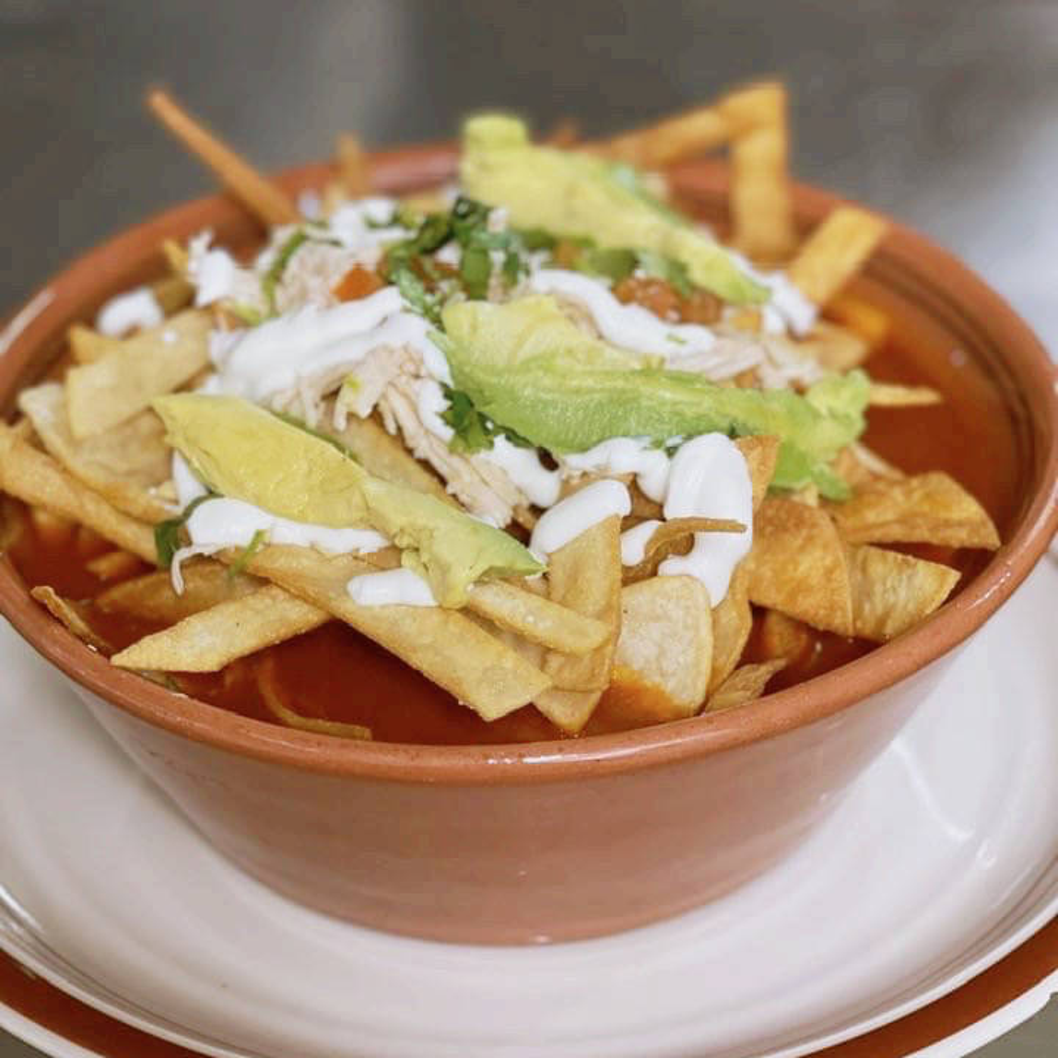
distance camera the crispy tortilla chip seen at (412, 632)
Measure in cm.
36.3 cm
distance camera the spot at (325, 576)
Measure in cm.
37.3 cm
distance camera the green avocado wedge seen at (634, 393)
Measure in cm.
39.4 cm
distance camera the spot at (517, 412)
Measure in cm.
39.2 cm
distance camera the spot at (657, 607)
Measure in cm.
36.7 cm
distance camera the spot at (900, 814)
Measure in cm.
41.8 cm
